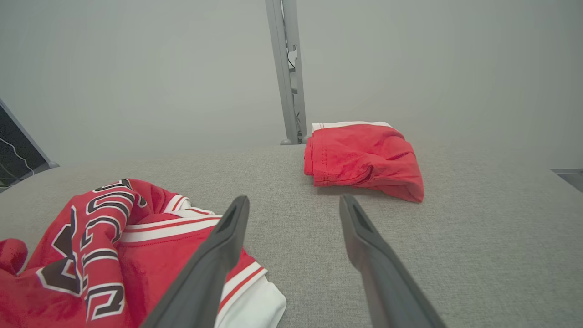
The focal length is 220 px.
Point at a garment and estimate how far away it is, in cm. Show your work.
Position in the image: (359, 155)
Edge pixels: (306, 147), (417, 165)
Apparent size = √((417 - 306)² + (165 - 147)²) = 112 px
Actual size ≈ 14.0 cm
Depth = focal length · actual size / apparent size = 220 · 14.0 / 112 = 27.5 cm
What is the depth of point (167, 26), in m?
0.56
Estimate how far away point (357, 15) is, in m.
0.52
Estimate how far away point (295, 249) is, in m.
0.22
